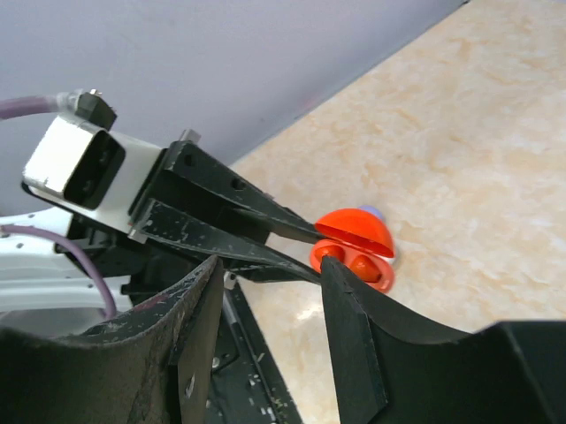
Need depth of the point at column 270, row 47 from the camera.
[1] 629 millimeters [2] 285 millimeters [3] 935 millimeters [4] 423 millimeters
1
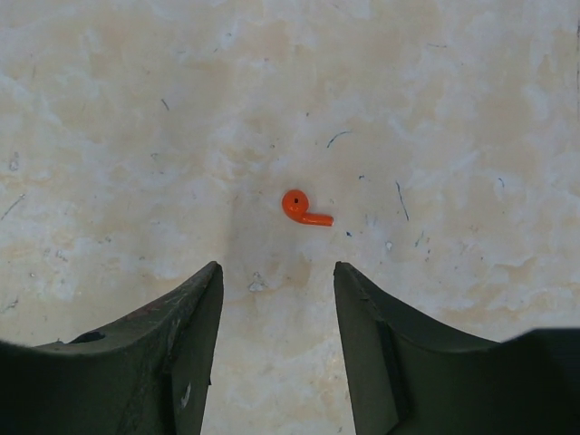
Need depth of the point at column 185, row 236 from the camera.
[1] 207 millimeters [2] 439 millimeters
1
